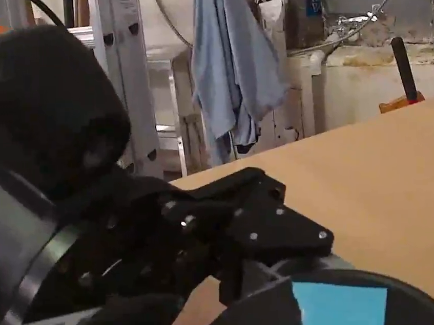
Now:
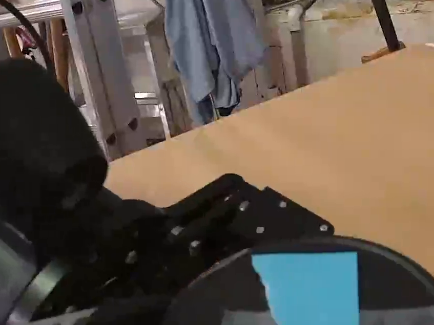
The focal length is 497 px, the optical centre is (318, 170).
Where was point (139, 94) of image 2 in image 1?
[160, 127]
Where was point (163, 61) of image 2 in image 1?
[186, 96]
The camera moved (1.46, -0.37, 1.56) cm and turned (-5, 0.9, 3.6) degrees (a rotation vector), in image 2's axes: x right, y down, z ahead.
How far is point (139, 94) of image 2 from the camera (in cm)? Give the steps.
In image 1: (160, 127)
Lens distortion: small
With the camera's turn undone = (160, 127) rotated by (5, -0.9, -3.6) degrees = (146, 93)
Shift in x = 146 - 139 = 7 px, too small to triangulate
Estimated depth ≈ 138.4 cm
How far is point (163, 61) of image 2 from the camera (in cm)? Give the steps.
In image 1: (186, 96)
Lens distortion: small
With the camera's turn undone = (186, 96) rotated by (5, -0.9, -3.6) degrees = (170, 59)
Shift in x = 170 - 163 = 7 px, too small to triangulate
Estimated depth ≈ 139.6 cm
